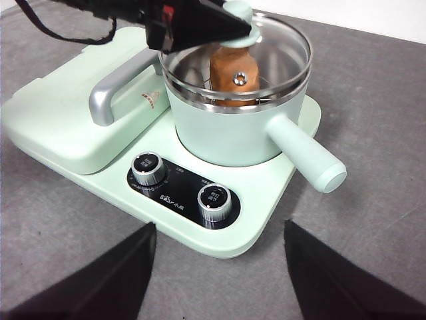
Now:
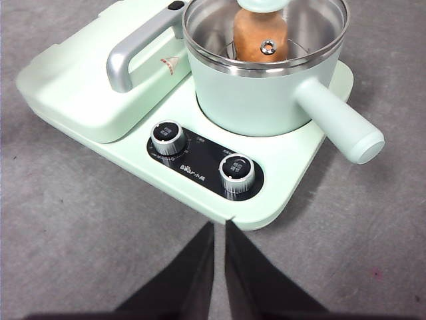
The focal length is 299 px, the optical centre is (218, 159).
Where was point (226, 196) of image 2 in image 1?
[204, 225]
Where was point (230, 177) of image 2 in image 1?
[208, 206]
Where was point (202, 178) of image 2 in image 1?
[181, 207]
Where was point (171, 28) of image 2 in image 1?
[152, 65]
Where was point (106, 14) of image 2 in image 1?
[90, 49]
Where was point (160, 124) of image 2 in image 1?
[141, 155]
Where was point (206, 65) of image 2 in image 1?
[184, 102]
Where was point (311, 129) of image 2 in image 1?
[283, 159]
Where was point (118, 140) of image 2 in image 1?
[98, 171]
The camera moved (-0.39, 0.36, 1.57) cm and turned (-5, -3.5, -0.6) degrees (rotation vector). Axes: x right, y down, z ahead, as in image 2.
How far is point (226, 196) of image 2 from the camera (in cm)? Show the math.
Same point in image 1: (204, 225)
Lens distortion: small
Corrected for the turn = (204, 225) rotated by (5, 3.5, 0.6) degrees = (222, 198)
Parallax in x = 222 − 226 = -4 px, too small to triangulate
Estimated depth ≈ 28.1 cm
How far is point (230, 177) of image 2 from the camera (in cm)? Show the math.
Same point in image 1: (208, 206)
Lens distortion: small
Corrected for the turn = (208, 206) rotated by (5, 3.5, 0.6) degrees = (226, 180)
Parallax in x = 226 − 230 = -4 px, too small to triangulate
Estimated depth ≈ 27.4 cm
